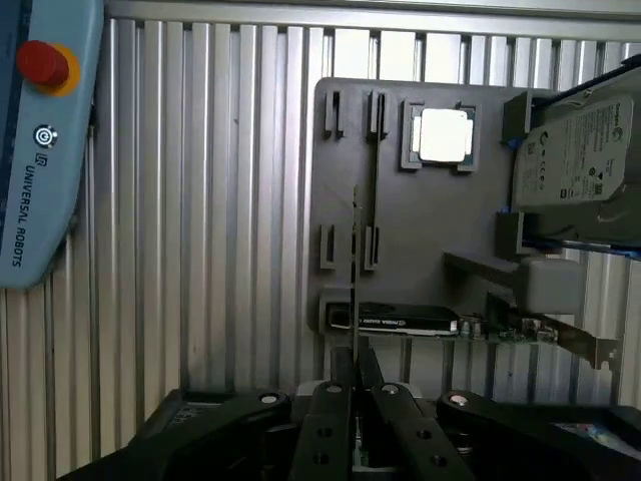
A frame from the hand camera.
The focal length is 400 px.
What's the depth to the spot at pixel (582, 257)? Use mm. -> 355 mm
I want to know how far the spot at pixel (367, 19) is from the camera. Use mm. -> 333 mm
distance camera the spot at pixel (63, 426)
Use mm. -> 350 mm
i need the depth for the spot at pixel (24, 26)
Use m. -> 0.29 m
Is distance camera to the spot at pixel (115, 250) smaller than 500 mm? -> Yes
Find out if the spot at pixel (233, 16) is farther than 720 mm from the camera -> No
